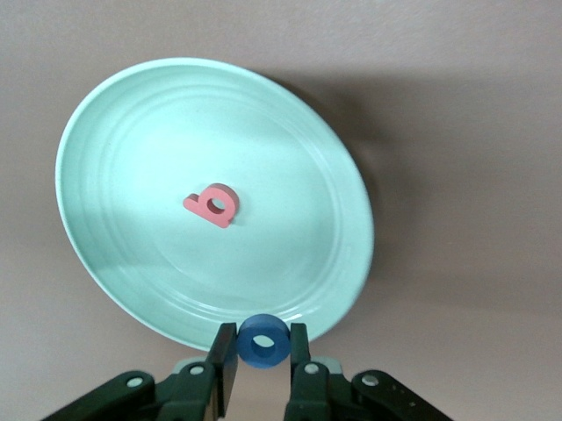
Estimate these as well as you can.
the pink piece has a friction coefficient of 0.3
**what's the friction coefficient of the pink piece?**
0.3

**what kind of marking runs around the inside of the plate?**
faint concentric rings

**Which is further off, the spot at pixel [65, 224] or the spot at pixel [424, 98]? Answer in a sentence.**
For the spot at pixel [65, 224] versus the spot at pixel [424, 98], the deeper object is the spot at pixel [65, 224].

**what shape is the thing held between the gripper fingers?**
a round ring with a hole

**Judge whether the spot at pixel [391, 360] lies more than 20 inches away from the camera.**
No

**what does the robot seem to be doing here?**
it seems to be putting small pieces onto a plate.

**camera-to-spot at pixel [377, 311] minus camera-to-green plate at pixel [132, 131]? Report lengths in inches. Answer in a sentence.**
The additional distance from the camera to the spot at pixel [377, 311], beyond the green plate at pixel [132, 131], is 1.4 inches.

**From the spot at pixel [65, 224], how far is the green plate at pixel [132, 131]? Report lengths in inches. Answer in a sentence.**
Measured point to point, the spot at pixel [65, 224] and the green plate at pixel [132, 131] are 3.1 inches apart.

